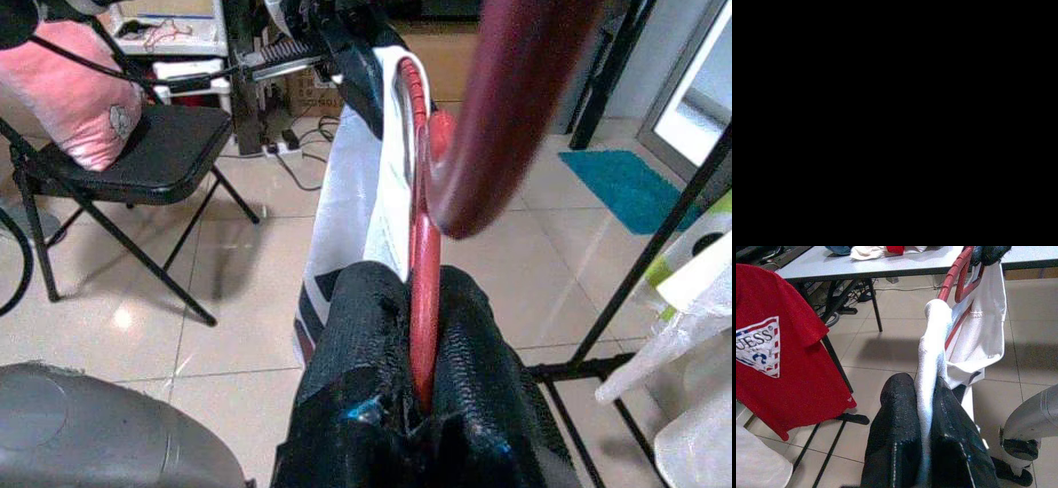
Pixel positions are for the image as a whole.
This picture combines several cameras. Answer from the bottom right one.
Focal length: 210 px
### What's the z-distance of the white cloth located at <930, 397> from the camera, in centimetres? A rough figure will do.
The white cloth located at <930, 397> sits about 7 cm away.

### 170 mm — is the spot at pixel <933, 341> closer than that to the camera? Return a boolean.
True

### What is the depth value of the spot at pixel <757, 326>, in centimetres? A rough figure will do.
It's 64 cm away.

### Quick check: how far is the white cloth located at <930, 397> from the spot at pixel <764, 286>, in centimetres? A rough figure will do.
About 71 cm.

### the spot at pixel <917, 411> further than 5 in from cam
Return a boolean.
False

